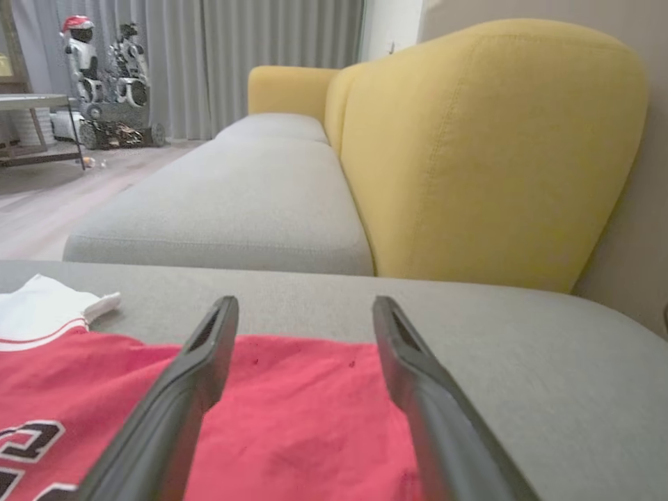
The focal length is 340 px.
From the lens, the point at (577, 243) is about 21.5 inches away.
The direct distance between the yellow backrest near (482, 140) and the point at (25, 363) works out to 21.1 inches.
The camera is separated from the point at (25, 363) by 8.6 inches.
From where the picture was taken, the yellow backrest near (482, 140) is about 18.7 inches away.
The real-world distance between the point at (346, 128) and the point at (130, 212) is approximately 37.5 inches.
